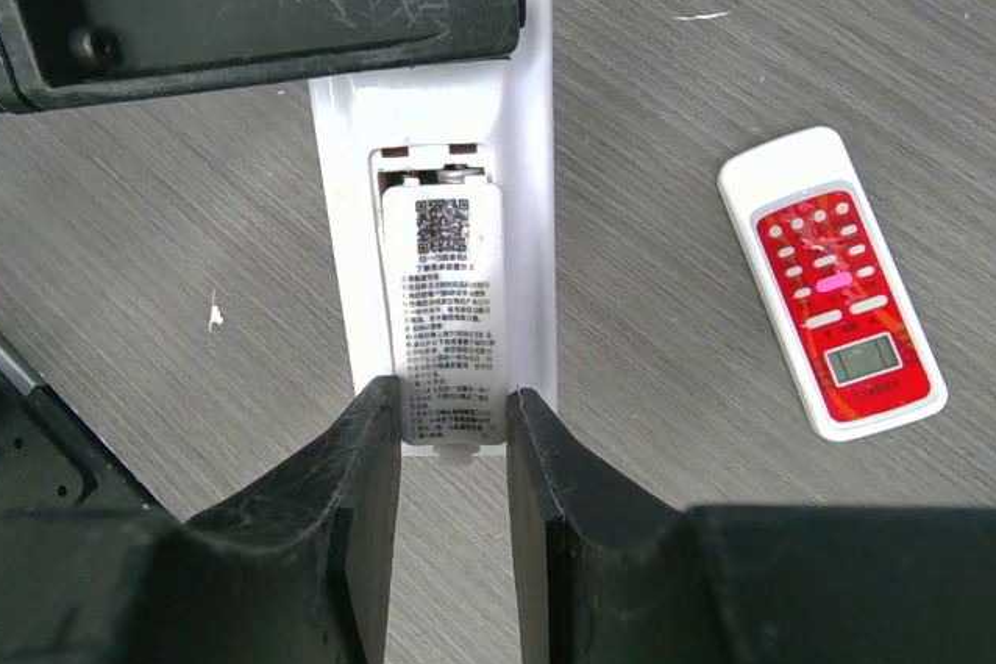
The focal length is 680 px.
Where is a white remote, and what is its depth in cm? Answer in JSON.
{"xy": [848, 328], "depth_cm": 28.7}
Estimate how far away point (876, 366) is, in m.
0.28
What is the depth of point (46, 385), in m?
0.39
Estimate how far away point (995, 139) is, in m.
0.29
